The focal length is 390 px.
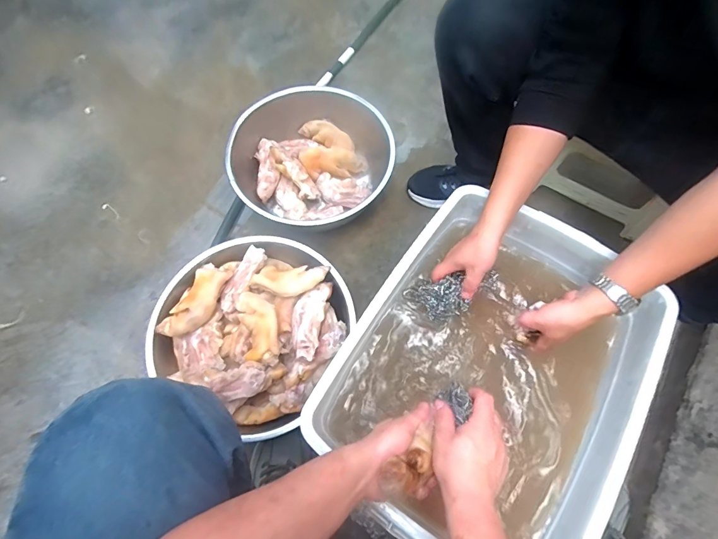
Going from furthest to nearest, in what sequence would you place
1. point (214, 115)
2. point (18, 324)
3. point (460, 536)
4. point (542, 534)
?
1. point (214, 115)
2. point (18, 324)
3. point (542, 534)
4. point (460, 536)

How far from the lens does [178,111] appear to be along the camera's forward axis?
42.78 inches

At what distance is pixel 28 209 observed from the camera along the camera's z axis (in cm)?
96.6

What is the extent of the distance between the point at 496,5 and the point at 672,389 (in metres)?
0.776

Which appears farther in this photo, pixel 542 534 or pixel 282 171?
pixel 282 171

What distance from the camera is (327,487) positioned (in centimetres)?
40.3

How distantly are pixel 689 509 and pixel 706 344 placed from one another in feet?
1.020

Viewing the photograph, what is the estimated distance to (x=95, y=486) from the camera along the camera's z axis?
0.325 m

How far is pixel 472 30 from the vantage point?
0.536 m

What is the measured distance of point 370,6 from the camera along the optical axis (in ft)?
4.019

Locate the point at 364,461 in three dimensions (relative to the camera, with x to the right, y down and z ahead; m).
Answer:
(0.006, 0.216, 0.438)

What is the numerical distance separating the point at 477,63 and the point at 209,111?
783 millimetres

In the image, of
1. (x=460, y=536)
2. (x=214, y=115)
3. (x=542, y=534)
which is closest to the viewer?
(x=460, y=536)

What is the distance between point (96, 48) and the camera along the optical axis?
1.206 metres

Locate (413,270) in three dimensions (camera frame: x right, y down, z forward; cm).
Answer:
(9.6, 0.2, 68.7)

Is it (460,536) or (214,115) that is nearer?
(460,536)

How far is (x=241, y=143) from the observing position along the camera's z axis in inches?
37.27

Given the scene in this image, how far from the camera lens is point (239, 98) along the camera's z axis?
1.108 m

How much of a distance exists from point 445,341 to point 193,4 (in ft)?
4.214

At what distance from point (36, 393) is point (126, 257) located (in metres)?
0.333

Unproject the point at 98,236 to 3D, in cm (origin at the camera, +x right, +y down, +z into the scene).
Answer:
(-63.9, -8.1, 95.4)

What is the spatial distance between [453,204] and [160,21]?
3.926 ft

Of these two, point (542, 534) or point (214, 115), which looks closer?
point (542, 534)
